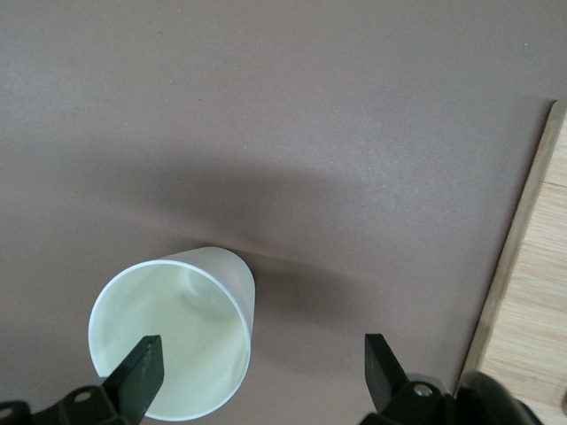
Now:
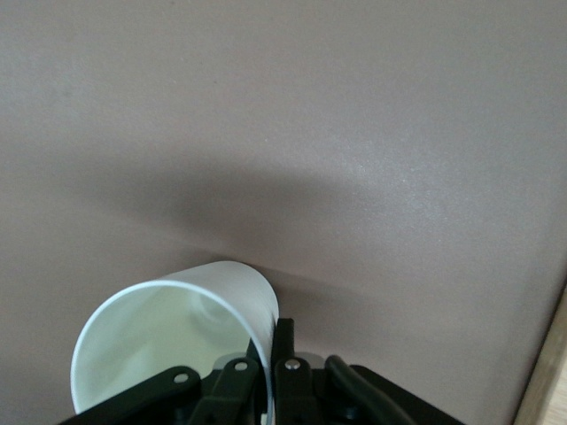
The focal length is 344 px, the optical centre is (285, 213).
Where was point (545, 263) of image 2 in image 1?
[483, 241]
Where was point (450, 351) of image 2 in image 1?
[407, 318]
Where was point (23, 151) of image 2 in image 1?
[38, 164]
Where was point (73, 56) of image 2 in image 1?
[76, 81]
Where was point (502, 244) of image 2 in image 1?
[447, 227]
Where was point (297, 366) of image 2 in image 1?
on the gripper
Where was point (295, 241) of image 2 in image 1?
[273, 231]
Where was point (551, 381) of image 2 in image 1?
[486, 337]
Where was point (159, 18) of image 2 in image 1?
[148, 45]
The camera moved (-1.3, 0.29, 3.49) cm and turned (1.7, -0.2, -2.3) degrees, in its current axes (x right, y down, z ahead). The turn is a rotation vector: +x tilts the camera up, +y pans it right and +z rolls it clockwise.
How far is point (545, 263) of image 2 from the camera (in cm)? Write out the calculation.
In image 1: (483, 241)
Lens distortion: small
Without the rotation = (483, 241) rotated by (-1.7, 0.2, 2.3) degrees = (484, 259)
Shift in x = 484 - 545 = -61 px
Pixels from centre = 484 - 285 = 199 px
Depth = (focal length * move right - pixels from centre * move ahead) / shift = (344 * (-1.3) - 199 * 3.49) / (-61) = (-447.2 - 694.51) / (-61) = -1141.71 / (-61) = 18.7 cm
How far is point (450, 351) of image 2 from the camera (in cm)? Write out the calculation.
In image 1: (407, 318)
Lens distortion: small
Without the rotation = (407, 318) rotated by (-1.7, 0.2, 2.3) degrees = (405, 334)
Shift in x = 405 - 450 = -45 px
Pixels from centre = 405 - 285 = 120 px
Depth = (focal length * move right - pixels from centre * move ahead) / shift = (344 * (-1.3) - 120 * 3.49) / (-45) = (-447.2 - 418.8) / (-45) = -866 / (-45) = 19.2 cm
